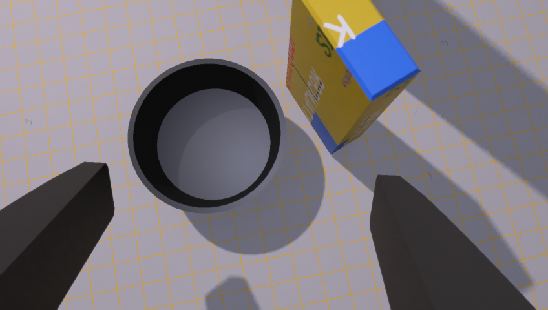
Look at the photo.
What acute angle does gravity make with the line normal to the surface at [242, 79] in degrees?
78°
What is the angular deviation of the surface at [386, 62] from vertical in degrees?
90°
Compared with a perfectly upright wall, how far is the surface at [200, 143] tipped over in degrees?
90°
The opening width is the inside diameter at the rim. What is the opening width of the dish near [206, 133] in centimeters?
4.7 centimetres
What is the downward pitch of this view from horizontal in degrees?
80°
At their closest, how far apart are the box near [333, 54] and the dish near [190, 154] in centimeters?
0.8 centimetres
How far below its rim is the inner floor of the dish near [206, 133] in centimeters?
1.5 centimetres
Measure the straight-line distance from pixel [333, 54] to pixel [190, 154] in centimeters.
7.5 centimetres
